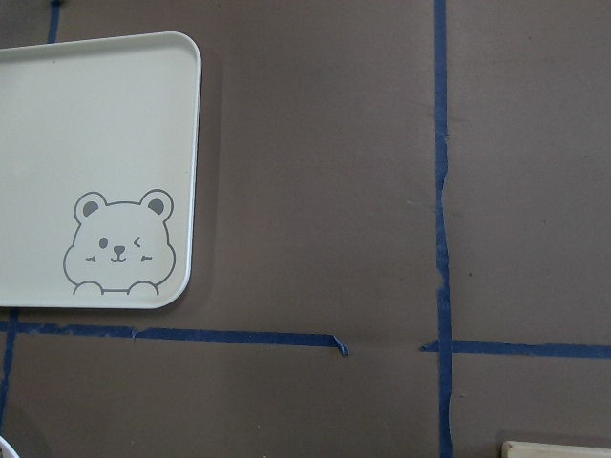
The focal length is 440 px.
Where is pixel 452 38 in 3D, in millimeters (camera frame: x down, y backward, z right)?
(-172, -402, 133)

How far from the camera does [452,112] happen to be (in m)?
0.389

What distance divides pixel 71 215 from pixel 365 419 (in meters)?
0.331

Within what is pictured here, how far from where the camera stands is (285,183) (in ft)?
1.318

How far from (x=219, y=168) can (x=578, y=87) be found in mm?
323

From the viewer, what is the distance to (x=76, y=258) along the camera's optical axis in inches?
16.53

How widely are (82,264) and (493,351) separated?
0.371m

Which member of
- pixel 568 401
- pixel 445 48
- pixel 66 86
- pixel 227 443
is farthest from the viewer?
pixel 66 86

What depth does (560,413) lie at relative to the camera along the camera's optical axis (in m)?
0.333

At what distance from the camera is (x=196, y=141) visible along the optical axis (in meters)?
0.420

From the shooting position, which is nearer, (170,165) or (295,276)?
(295,276)

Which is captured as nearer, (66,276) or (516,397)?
(516,397)

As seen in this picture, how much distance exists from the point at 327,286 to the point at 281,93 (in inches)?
7.37

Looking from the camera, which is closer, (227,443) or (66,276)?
(227,443)

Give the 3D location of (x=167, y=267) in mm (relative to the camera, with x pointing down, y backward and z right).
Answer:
(37, -402, -127)

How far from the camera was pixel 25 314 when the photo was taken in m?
0.419

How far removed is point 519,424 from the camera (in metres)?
0.336

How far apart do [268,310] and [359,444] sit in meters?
0.129

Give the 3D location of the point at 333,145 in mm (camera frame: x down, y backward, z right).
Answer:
(-75, -401, 25)

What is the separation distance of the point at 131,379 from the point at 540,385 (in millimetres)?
340

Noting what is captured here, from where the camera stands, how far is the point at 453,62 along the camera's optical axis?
0.397 m

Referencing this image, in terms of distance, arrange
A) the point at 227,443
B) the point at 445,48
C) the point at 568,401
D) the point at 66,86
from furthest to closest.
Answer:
1. the point at 66,86
2. the point at 445,48
3. the point at 227,443
4. the point at 568,401

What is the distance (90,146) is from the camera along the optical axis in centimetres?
44.1
